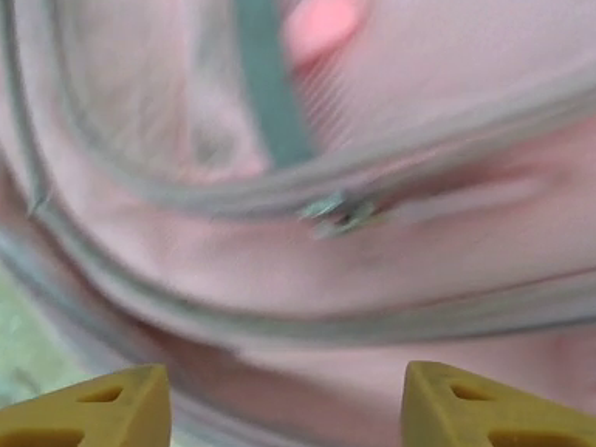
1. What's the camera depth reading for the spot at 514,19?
11.5 cm
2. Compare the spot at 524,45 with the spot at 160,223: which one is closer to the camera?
the spot at 524,45
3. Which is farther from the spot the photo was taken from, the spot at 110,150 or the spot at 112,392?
the spot at 110,150
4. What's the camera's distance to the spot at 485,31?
11.6 cm
